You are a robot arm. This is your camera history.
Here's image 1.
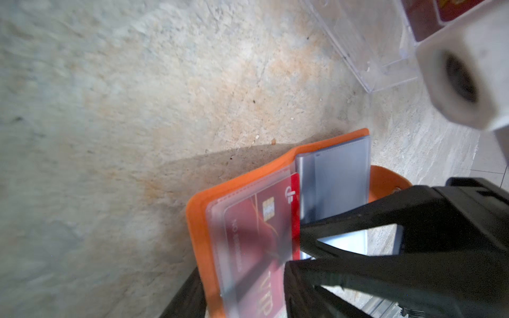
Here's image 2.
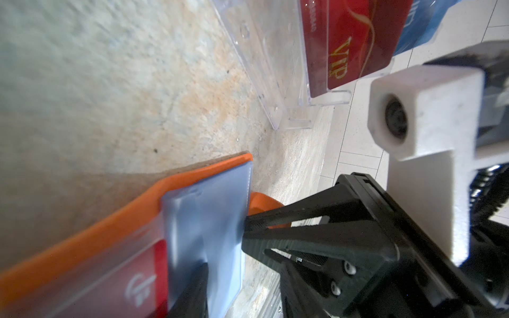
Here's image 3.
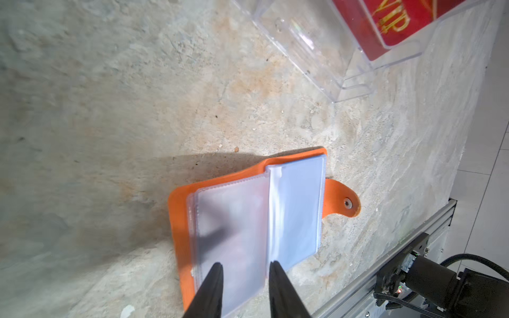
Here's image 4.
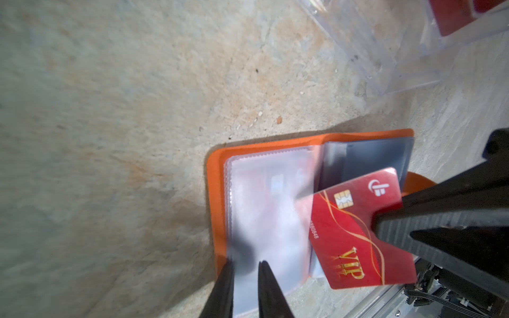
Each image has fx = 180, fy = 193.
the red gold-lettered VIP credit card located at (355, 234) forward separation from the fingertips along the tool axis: 2.5 centimeters
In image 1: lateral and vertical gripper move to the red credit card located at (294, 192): 3.1 centimeters to the right and 2.7 centimeters up
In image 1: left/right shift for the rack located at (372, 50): 10.2 centimeters to the right
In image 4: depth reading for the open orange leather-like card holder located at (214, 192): 8.4 centimeters
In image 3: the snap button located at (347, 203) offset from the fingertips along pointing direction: 7.3 centimeters
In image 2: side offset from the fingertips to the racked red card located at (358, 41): 6.9 centimeters to the right
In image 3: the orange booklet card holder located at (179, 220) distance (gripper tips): 4.6 centimeters
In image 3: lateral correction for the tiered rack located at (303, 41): right
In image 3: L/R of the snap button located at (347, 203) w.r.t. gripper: right
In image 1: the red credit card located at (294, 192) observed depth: 10.8 centimeters
